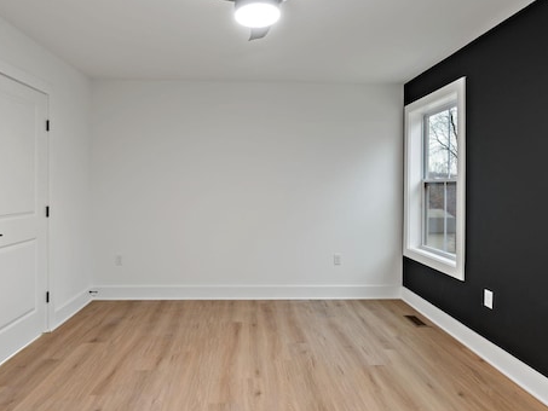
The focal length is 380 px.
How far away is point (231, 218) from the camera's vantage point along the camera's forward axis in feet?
14.4

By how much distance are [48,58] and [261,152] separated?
90.3 inches

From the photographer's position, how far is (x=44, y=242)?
327 centimetres

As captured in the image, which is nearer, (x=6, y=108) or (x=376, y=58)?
(x=6, y=108)

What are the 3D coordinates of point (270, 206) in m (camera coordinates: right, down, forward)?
(-0.05, 0.00, 4.42)

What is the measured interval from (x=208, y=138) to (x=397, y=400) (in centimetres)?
313

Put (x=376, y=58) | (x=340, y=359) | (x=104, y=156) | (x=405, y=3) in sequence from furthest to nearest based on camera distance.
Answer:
(x=104, y=156), (x=376, y=58), (x=340, y=359), (x=405, y=3)

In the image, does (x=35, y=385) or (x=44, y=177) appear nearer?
(x=35, y=385)

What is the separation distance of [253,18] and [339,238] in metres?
3.00

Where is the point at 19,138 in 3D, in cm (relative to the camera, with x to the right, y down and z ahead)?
(-201, -53, 288)

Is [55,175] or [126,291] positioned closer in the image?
[55,175]

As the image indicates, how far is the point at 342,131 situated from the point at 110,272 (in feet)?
10.3

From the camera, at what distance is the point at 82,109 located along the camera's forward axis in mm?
3976

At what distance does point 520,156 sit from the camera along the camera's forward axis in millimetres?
2618

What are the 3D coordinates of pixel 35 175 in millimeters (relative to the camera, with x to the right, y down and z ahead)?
(-2024, -254, 3119)

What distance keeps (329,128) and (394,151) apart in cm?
81

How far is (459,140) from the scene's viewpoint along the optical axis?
3.29 m

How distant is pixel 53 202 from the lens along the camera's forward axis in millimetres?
3413

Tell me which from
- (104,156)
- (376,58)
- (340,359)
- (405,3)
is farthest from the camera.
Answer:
(104,156)

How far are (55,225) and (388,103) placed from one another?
378 cm

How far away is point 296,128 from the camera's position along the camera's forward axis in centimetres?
439

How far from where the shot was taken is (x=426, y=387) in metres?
2.56

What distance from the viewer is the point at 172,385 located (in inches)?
98.4
